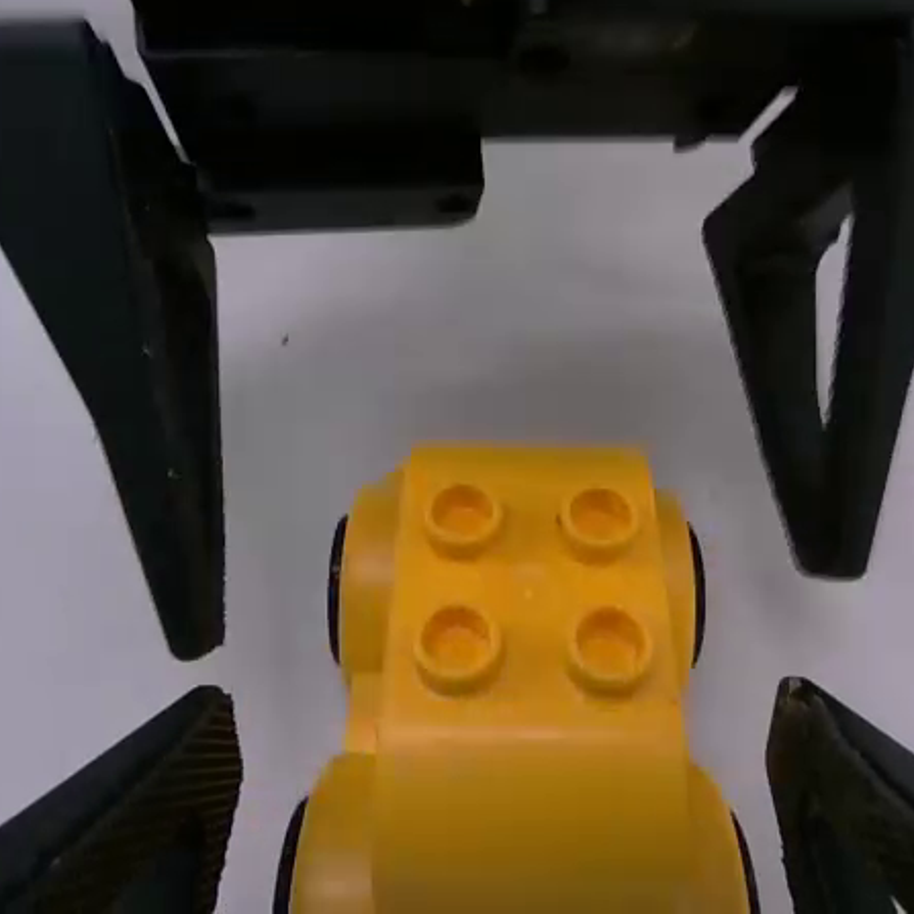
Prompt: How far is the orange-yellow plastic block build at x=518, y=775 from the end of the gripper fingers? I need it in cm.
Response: I'd put it at 2.1cm.

